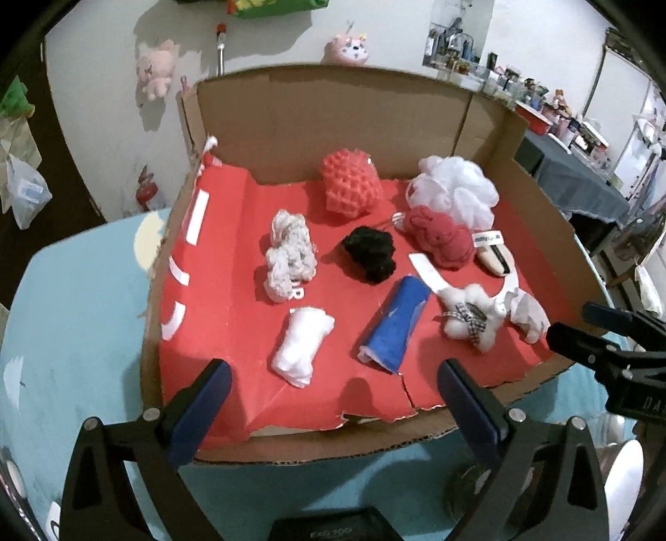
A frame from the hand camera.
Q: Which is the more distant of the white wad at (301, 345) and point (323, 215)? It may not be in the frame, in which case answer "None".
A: Point (323, 215)
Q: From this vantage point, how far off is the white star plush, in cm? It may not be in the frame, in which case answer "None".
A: Approximately 17.7 centimetres
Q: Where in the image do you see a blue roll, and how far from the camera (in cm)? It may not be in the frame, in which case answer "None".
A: (397, 325), 16.4 centimetres
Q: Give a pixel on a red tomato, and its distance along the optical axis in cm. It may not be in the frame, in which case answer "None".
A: None
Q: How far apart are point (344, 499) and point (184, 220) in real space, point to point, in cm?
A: Approximately 21.9 centimetres
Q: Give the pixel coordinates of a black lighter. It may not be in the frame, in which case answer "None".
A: None
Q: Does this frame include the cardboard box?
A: Yep
